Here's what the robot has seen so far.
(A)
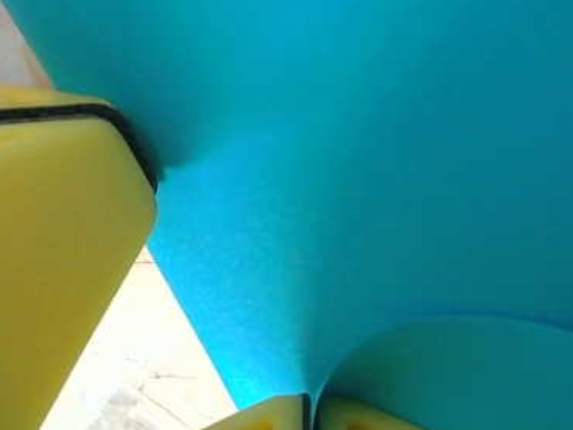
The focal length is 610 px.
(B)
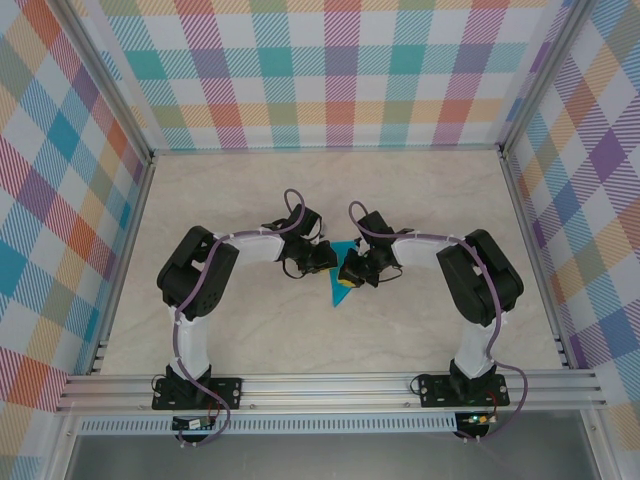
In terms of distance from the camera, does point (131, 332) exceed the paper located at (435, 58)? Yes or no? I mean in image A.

Yes

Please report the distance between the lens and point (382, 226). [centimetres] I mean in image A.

Point (382, 226) lies at roughly 6.4 cm from the camera.

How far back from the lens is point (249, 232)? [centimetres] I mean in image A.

Measured from the camera, point (249, 232) is 7.9 cm away.

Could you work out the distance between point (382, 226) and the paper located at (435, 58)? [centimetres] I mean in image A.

Taking depth into account, point (382, 226) and the paper located at (435, 58) are 2.0 cm apart.

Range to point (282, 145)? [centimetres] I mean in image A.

Relative to the camera, point (282, 145) sits at a depth of 6.7 cm.

